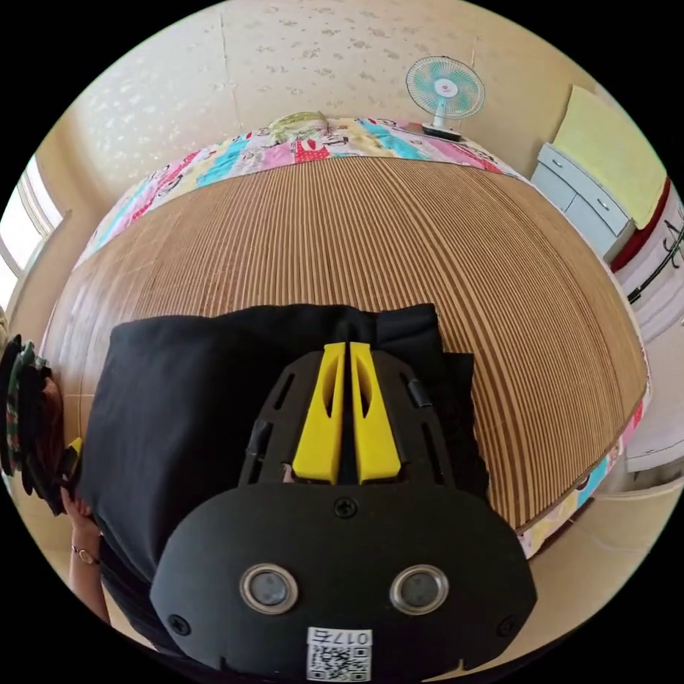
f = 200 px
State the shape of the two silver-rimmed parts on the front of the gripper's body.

Round

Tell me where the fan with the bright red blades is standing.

The fan's blades are teal rather than red, and it stands at the far edge of the bed, near the wall.

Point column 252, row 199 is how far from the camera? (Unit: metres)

Point column 252, row 199 sits about 0.37 m away.

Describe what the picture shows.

A black gripper with yellow jaws is held over folded black fabric on a bed covered with a brown striped mat, with an electric fan and a pale cabinet in the background.

